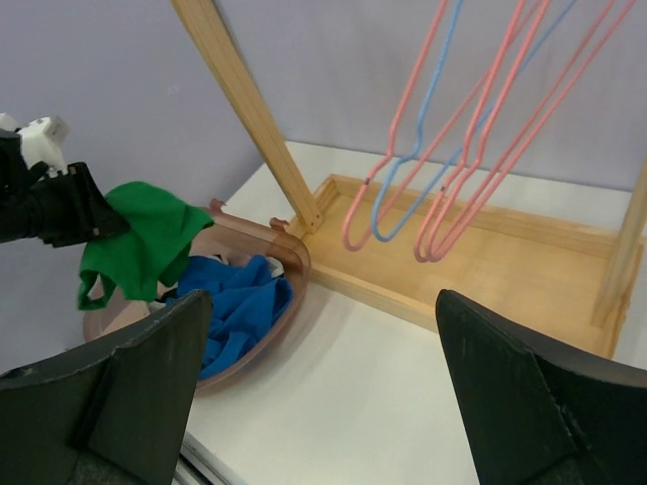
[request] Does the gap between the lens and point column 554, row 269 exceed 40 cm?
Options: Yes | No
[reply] Yes
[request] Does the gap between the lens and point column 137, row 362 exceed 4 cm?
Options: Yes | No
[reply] Yes
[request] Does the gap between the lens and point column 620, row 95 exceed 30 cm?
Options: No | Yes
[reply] Yes
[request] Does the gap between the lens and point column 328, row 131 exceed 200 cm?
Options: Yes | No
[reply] No
